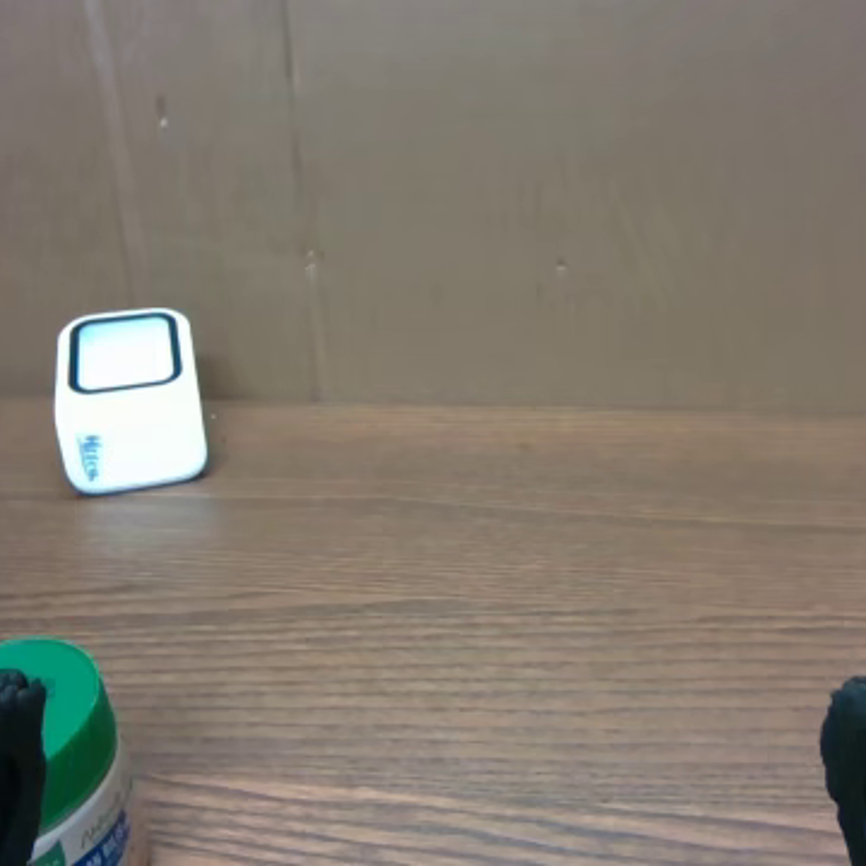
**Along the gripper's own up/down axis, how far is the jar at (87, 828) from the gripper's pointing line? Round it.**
down by 13 cm

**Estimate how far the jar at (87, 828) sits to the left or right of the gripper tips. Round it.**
left by 11 cm

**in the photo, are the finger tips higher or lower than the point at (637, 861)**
higher

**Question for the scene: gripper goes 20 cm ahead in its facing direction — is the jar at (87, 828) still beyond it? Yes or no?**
no

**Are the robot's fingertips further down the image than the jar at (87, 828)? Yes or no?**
no

